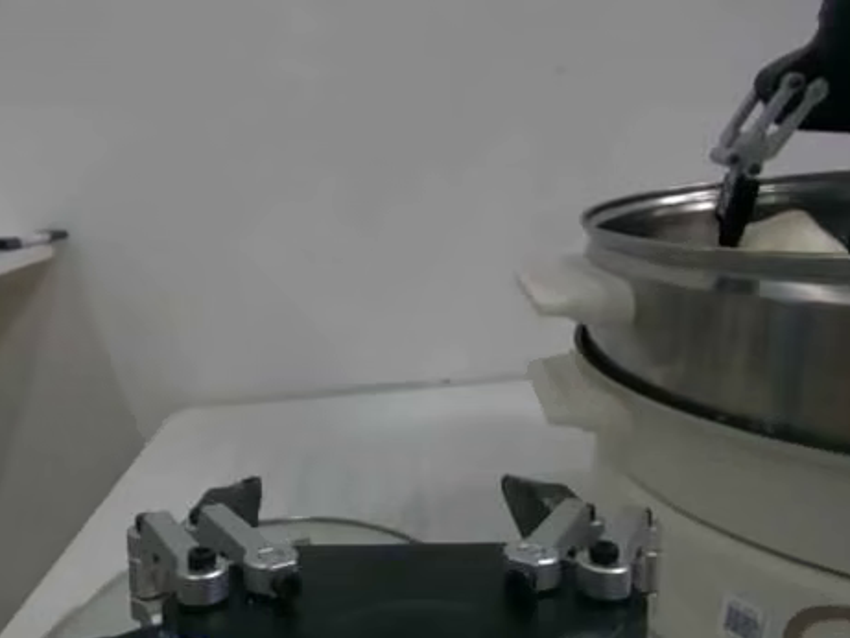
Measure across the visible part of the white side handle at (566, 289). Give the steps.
True size ~ 5.4 cm
Edges: (522, 289), (629, 289)
Size in the image = 629 - 522 = 107 px
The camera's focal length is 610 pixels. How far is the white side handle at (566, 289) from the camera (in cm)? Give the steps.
Distance from the camera = focal length * true size / size in the image = 610 * 5.4 / 107 = 30.8 cm
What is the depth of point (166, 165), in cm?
67.5
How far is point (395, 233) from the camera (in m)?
0.675
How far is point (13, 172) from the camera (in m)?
0.692
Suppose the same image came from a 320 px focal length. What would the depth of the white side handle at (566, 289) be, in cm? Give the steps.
Distance from the camera = focal length * true size / size in the image = 320 * 5.4 / 107 = 16.1 cm
